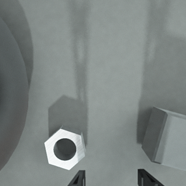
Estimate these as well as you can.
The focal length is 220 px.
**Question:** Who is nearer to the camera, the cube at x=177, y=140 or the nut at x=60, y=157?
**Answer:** The cube

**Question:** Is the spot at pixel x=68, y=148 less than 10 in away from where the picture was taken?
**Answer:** Yes

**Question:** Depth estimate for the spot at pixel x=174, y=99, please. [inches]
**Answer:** Approximately 6.6 in

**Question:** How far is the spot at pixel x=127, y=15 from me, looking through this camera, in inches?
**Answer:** Approximately 6.4 in

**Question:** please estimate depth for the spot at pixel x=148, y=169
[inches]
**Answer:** Approximately 6.7 in

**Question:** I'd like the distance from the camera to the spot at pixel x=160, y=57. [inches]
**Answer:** Approximately 6.5 in

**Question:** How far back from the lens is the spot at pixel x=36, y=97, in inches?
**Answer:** Approximately 6.6 in

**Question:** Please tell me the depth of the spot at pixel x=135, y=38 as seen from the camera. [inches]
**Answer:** Approximately 6.5 in

